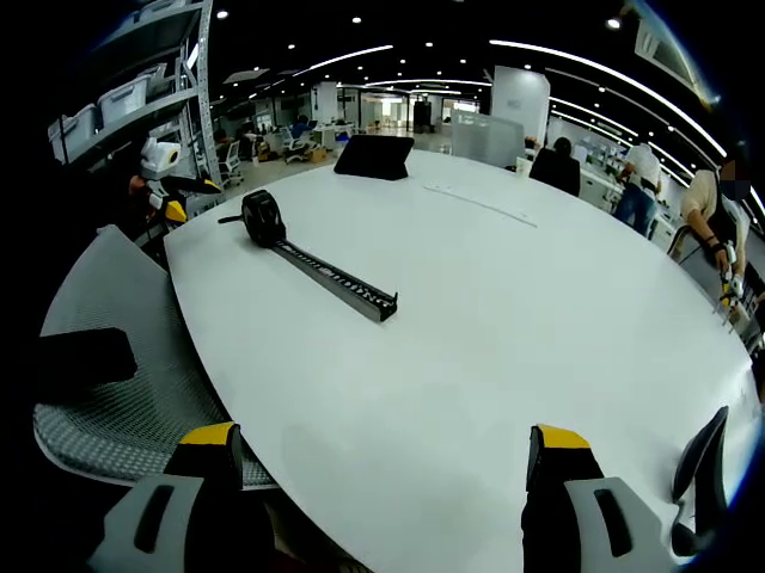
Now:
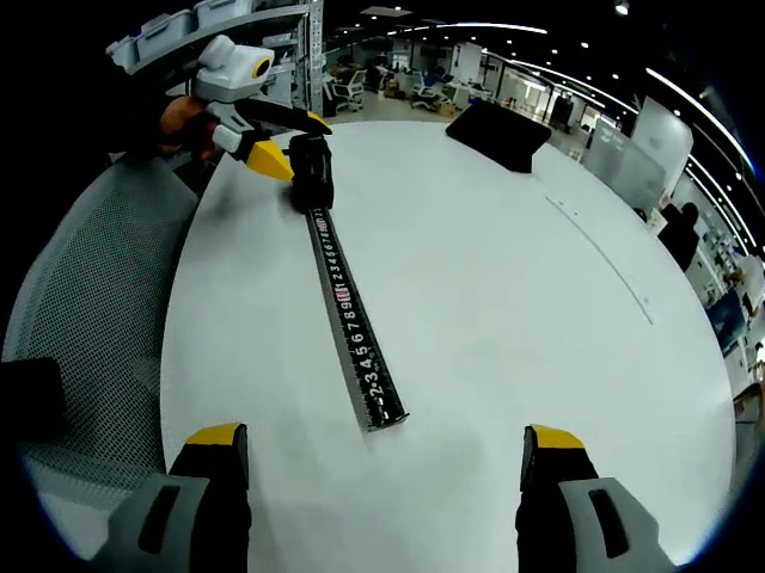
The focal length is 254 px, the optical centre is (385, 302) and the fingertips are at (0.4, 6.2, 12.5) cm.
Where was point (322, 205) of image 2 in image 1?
[281, 238]
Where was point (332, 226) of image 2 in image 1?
[298, 248]
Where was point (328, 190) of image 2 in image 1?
[281, 228]
